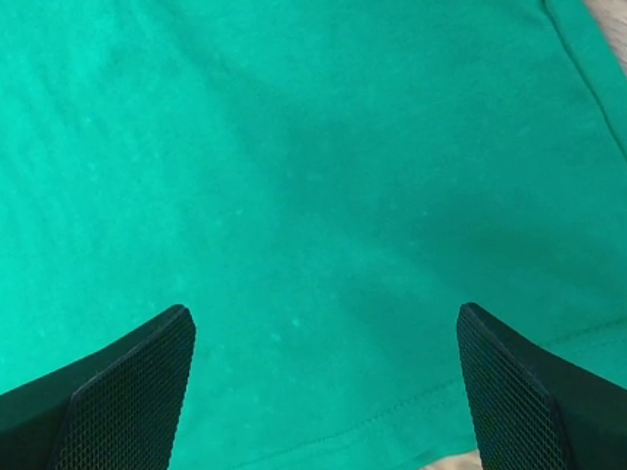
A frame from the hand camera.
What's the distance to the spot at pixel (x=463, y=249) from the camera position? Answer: approximately 18.4 cm
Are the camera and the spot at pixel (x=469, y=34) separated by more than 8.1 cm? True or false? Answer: true
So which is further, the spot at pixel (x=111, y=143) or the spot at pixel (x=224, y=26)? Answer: the spot at pixel (x=111, y=143)
